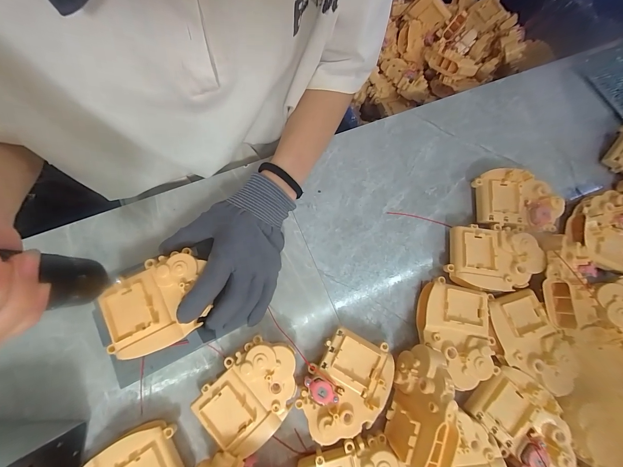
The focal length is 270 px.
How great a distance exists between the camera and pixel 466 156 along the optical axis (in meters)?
0.366

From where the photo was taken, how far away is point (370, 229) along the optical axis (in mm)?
324

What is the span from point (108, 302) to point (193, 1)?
240 millimetres

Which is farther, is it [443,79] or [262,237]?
[443,79]

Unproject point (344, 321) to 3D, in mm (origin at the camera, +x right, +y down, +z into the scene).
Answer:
(37, 97, 296)

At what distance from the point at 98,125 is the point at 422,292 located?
350 millimetres

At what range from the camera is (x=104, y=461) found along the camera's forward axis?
0.225 m

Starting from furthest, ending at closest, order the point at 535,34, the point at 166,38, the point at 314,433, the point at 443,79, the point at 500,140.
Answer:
1. the point at 535,34
2. the point at 443,79
3. the point at 500,140
4. the point at 314,433
5. the point at 166,38

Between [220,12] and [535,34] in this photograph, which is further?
[535,34]

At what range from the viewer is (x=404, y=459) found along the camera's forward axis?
8.82 inches

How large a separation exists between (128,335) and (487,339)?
33.8cm

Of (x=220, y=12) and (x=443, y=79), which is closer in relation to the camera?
(x=220, y=12)

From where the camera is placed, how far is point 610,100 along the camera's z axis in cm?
43.3

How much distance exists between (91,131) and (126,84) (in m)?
0.058

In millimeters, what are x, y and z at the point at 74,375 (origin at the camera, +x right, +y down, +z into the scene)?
(-234, 141, 265)

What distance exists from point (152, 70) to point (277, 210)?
0.152 metres

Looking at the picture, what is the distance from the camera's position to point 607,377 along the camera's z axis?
0.267 m

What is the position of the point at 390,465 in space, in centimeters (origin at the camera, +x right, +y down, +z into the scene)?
(6.9, 20.3, 23.4)

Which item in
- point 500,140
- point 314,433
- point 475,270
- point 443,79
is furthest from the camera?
point 443,79

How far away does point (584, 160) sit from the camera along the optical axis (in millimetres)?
407

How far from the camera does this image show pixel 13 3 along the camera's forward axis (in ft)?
0.486

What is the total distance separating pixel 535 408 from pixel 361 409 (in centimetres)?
17.3

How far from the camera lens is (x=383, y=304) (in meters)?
0.303
